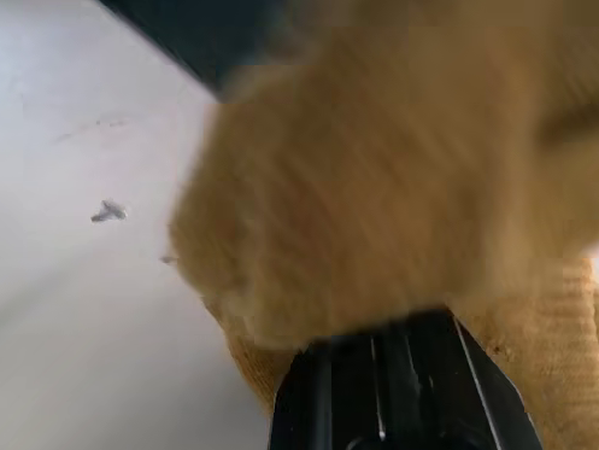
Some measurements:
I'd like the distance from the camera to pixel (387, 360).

6.3 cm

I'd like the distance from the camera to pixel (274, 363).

7.7 cm

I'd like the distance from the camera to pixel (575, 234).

5.9 cm

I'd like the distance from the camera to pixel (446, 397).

5.9 cm

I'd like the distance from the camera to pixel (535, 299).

9.0 cm

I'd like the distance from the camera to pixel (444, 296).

6.1 cm

